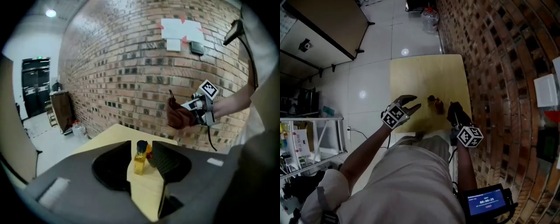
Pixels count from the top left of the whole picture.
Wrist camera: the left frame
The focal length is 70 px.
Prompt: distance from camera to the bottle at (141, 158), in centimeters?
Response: In camera coordinates, the bottle at (141, 158) has a depth of 20.7 centimeters.

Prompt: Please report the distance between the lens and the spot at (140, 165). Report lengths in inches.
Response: Relative to the camera, the spot at (140, 165) sits at a depth of 8.3 inches.

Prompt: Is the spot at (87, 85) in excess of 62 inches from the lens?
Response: no

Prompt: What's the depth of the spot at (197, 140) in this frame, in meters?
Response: The estimated depth of the spot at (197, 140) from the camera is 0.410 meters.

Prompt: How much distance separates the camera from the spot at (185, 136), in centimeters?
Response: The estimated depth of the spot at (185, 136) from the camera is 44.4 centimeters.

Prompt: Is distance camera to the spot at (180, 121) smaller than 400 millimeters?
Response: yes

